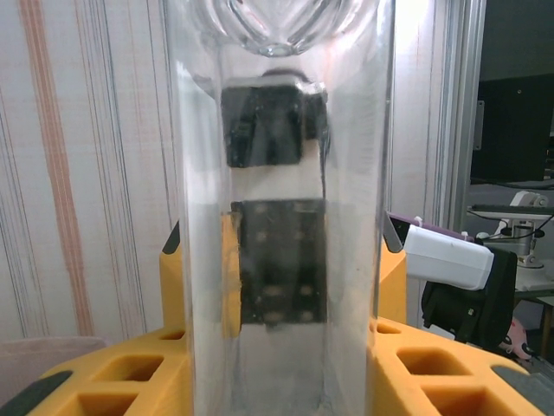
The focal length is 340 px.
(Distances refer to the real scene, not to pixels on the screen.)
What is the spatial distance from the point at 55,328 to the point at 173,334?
76.8cm

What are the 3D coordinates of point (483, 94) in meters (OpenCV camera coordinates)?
(0.473, -0.252, 0.753)

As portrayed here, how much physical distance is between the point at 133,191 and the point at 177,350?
627 mm

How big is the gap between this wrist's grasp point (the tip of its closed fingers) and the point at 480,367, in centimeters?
5.0

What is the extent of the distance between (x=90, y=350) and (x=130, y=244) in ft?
0.748

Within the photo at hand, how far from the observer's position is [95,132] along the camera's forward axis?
616mm

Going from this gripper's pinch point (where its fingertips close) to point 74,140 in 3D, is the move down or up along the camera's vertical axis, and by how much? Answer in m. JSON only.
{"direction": "up", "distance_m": 0.154}

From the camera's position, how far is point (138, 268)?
0.675 m

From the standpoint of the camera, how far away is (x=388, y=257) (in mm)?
132

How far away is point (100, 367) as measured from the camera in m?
0.065

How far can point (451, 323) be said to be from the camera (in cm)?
43.2

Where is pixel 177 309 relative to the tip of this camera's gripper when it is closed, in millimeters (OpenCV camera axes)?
(-36, 4, 29)

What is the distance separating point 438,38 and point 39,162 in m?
0.788

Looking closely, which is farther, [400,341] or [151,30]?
[151,30]

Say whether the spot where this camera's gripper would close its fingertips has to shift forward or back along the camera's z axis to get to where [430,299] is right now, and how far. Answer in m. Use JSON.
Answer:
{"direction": "forward", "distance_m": 0.359}

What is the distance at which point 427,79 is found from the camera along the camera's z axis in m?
0.656

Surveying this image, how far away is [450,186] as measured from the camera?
2.257 feet

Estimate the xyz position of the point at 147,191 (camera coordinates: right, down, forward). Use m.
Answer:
(-0.242, -0.028, 0.647)

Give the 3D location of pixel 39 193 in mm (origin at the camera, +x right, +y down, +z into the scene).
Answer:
(-440, -23, 627)

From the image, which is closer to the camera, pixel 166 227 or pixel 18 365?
pixel 18 365

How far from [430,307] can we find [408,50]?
18.71 inches

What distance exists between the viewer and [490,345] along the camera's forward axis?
1.355 ft

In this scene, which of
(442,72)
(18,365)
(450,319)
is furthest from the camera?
(442,72)

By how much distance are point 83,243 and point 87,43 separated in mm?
366

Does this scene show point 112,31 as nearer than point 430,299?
No

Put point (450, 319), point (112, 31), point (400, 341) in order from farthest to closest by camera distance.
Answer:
point (112, 31), point (450, 319), point (400, 341)

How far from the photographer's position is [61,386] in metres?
0.060
